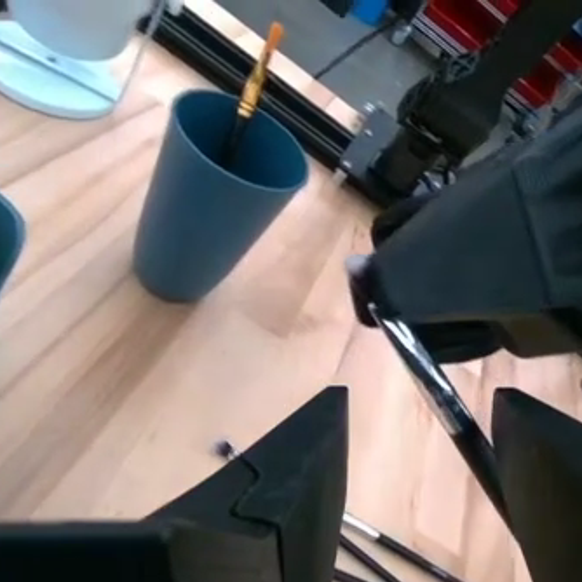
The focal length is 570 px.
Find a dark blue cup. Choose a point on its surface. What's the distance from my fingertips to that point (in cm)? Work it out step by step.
Where the fingertips would meet: at (424, 417), depth ≈ 11.0 cm
Dark blue cup: at (211, 206), depth ≈ 31.2 cm
Forward = object depth - fingertip depth = 31.2 - 11.0 = 20.2 cm
Right of the fingertips ≈ -9.9 cm
Down from the fingertips ≈ -8.1 cm
Straight-line distance = √(forward² + right² + down²) = √(20.2² + (-9.9)² + (-8.1)²) = 23.9 cm
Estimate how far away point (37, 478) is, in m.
0.267
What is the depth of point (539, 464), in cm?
8.3
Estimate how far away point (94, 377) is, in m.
0.316
